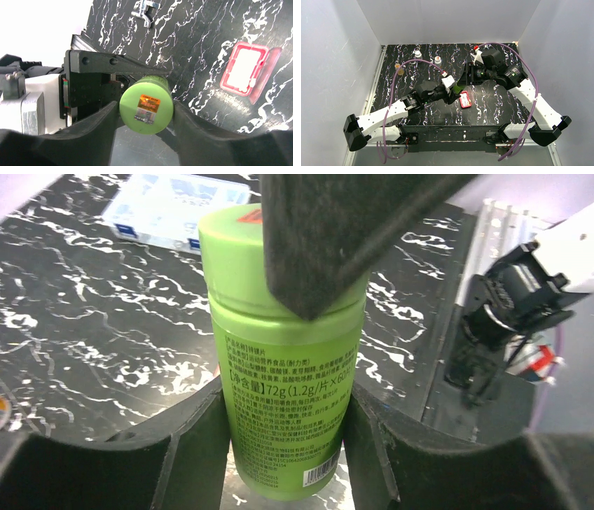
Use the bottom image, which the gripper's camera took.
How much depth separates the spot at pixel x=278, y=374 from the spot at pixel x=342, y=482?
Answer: 25.8 cm
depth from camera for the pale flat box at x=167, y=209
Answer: 48.3 cm
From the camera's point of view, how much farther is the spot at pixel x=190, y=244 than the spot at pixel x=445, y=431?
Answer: 8.3 cm
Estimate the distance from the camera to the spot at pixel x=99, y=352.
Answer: 40.7 cm
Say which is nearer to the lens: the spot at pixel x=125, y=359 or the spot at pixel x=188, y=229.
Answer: the spot at pixel x=125, y=359
